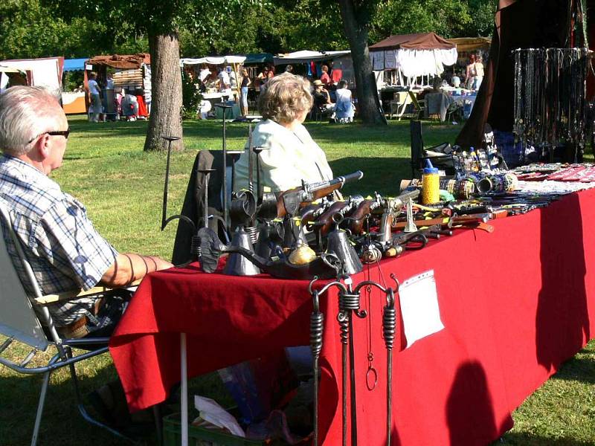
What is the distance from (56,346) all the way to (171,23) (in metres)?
10.7

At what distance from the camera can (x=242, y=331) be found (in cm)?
253

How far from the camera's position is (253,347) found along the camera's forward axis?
9.18ft

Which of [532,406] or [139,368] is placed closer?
[139,368]

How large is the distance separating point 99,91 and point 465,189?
2608 centimetres

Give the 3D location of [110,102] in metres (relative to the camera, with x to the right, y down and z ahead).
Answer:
(-7.00, -4.52, 29.34)

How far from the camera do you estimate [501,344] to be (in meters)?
3.32

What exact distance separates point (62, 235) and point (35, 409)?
4.49 ft

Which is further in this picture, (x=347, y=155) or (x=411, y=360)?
(x=347, y=155)

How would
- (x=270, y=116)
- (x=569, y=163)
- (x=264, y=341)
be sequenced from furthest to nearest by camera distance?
(x=569, y=163), (x=270, y=116), (x=264, y=341)

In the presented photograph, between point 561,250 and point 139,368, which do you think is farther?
point 561,250

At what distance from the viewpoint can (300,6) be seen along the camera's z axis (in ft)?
117

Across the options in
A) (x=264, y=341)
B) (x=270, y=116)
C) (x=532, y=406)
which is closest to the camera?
(x=264, y=341)

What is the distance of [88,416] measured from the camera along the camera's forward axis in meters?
3.42

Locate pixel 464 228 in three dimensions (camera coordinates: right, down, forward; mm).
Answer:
(688, 23, 3230)

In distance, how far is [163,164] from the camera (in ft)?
41.4

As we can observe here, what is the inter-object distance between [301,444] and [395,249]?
29.4 inches

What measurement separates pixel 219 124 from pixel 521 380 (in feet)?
66.6

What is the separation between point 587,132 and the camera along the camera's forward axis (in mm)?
5902

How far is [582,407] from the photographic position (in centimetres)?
361

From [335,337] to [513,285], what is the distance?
1375mm

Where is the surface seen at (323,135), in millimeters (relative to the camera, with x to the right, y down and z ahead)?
(599, -1983, 17781)

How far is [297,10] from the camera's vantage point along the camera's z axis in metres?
36.3
